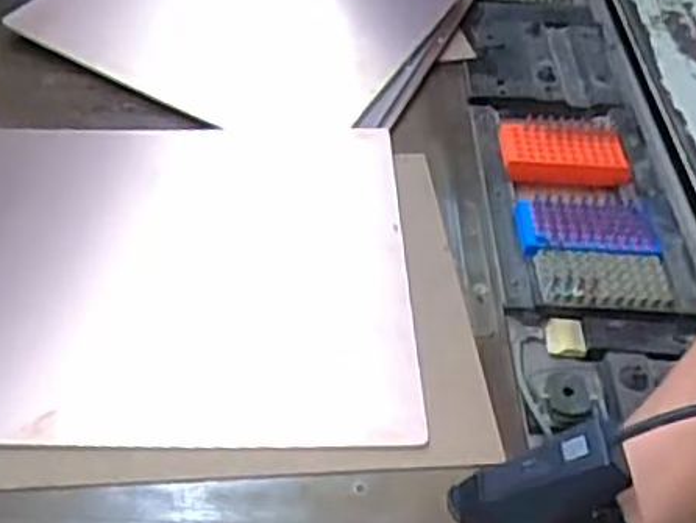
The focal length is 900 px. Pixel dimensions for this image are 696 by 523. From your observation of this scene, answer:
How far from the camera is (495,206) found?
2.603 feet

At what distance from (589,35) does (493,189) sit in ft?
1.018

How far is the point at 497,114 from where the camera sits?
2.940 ft

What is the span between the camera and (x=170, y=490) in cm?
56.1

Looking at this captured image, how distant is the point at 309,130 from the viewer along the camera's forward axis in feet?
2.676

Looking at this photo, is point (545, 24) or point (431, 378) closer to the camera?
point (431, 378)

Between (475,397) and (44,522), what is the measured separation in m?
0.298

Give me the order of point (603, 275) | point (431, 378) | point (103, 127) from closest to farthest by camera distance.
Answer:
point (431, 378) < point (603, 275) < point (103, 127)

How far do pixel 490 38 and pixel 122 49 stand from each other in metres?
0.392

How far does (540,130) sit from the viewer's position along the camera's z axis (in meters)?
0.858

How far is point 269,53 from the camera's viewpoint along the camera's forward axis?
0.889m

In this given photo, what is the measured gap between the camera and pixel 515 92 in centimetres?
92.3

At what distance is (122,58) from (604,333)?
0.512m

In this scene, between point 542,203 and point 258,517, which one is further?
point 542,203

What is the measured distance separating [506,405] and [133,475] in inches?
10.41

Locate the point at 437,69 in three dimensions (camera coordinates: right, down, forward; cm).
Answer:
(9.2, -19.5, 91.4)

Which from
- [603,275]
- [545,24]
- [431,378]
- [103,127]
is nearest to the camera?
[431,378]

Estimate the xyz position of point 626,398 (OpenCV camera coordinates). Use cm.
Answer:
(20.1, 9.9, 64.5)

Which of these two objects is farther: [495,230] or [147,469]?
[495,230]

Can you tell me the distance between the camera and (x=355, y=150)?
0.813 metres

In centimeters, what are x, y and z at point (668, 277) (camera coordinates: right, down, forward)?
(25.8, 1.3, 72.0)

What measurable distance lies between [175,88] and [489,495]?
23.08 inches

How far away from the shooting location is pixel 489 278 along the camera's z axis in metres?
0.717
